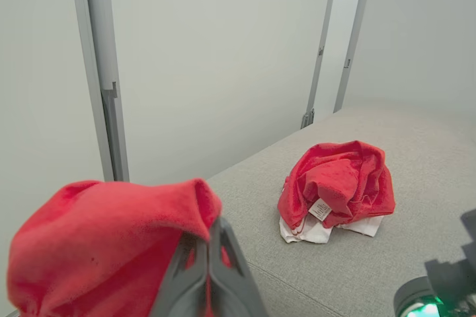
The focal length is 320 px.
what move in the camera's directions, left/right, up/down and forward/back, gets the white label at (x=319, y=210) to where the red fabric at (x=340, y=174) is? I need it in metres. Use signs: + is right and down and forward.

[0.018, -0.050, -0.030]

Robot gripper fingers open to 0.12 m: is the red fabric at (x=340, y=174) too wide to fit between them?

Yes

